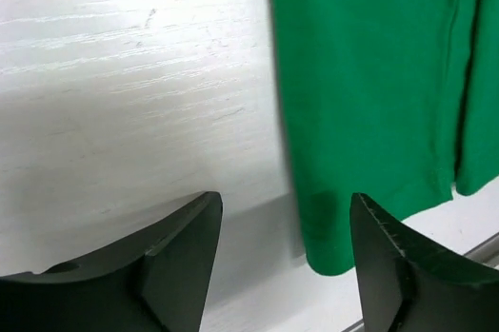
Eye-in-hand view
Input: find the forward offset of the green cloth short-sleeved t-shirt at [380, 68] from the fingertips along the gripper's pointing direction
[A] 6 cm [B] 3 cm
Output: [A]
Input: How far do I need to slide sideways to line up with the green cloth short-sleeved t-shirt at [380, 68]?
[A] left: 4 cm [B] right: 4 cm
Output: [B]
